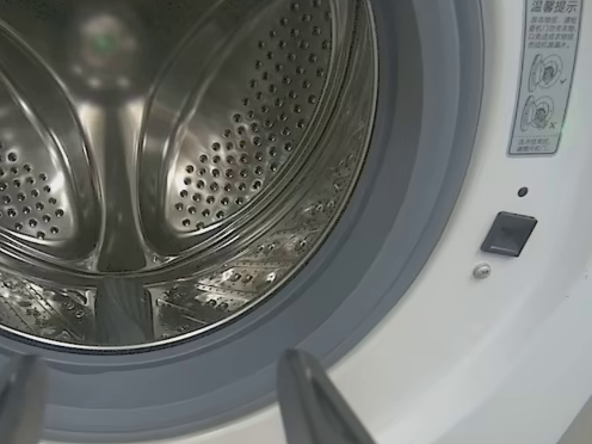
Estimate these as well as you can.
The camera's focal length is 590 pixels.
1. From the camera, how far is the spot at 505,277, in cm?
Approximately 35.1 cm.
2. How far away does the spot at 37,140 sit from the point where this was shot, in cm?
Approximately 59.8 cm.
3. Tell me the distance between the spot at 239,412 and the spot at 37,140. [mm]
Approximately 406 mm.
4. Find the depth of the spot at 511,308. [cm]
Approximately 36.0 cm.
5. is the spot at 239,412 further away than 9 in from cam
Yes.
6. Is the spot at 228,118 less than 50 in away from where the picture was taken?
Yes.
